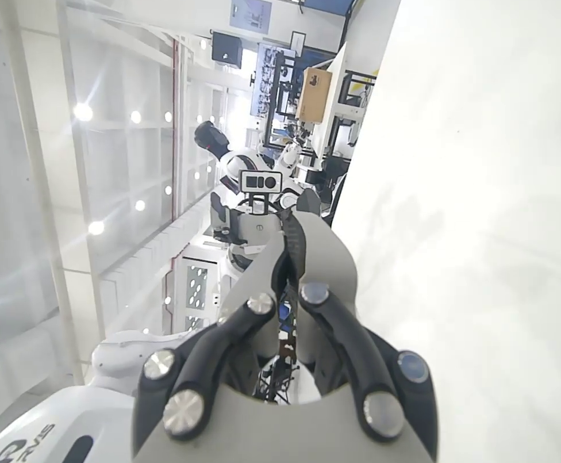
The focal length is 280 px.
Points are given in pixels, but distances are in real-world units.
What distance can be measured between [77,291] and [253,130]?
4.293 meters

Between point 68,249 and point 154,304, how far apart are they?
235.5cm

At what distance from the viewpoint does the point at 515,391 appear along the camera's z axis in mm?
144

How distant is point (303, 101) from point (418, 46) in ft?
4.472

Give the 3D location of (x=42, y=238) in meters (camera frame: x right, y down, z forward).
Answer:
(-2.900, 0.095, 3.335)

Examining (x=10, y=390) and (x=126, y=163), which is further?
(x=126, y=163)

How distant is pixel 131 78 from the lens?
4102 mm

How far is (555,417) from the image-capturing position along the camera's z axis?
4.79 inches

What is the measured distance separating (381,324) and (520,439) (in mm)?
190

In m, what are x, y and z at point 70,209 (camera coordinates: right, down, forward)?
(-2.544, -0.266, 3.323)

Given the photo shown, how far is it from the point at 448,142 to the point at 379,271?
0.186 metres

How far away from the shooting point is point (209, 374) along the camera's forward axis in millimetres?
66

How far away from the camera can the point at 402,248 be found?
0.312 metres

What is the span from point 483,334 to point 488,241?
6.7cm

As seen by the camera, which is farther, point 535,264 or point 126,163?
point 126,163

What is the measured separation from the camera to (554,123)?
0.152 metres

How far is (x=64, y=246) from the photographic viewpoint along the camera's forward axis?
11.457 ft

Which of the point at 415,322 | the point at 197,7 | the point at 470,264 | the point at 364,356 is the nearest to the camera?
the point at 364,356

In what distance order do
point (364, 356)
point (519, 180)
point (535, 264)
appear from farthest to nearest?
1. point (519, 180)
2. point (535, 264)
3. point (364, 356)

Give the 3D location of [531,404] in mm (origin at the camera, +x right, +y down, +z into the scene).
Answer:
(142, 97, 134)

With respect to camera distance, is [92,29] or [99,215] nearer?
[92,29]

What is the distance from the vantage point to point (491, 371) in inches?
6.38

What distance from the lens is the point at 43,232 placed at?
3305 millimetres
